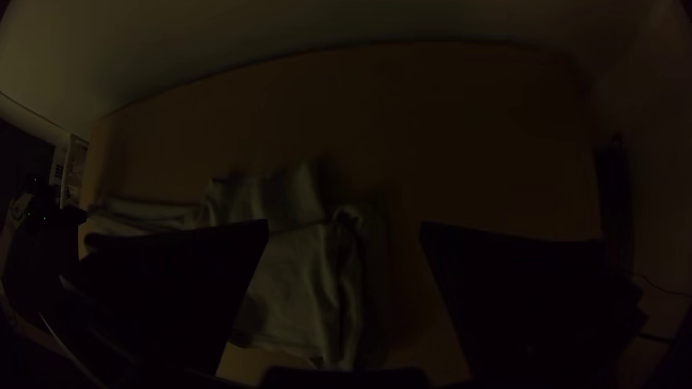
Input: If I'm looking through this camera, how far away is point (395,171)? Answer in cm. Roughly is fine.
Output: 27 cm
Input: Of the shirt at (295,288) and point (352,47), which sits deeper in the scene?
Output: point (352,47)
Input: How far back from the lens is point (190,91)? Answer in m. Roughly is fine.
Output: 0.38 m
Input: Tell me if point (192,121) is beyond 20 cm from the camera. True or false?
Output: true
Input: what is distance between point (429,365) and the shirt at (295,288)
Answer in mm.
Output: 185 mm
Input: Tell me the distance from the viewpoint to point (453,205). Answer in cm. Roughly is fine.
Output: 25 cm
